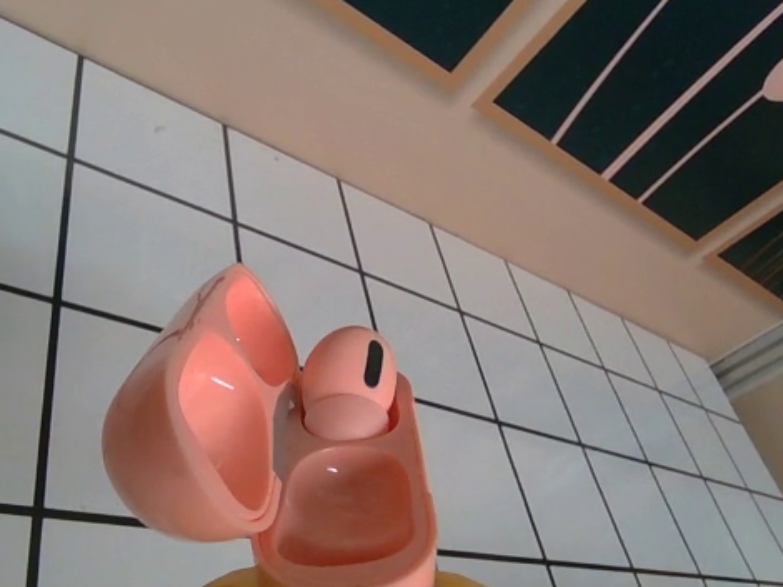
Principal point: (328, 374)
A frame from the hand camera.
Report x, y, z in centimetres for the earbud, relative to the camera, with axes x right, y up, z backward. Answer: [0.4, 0.1, -9.8]
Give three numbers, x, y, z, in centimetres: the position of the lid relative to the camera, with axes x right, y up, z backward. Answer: [-1.3, -1.2, -6.6]
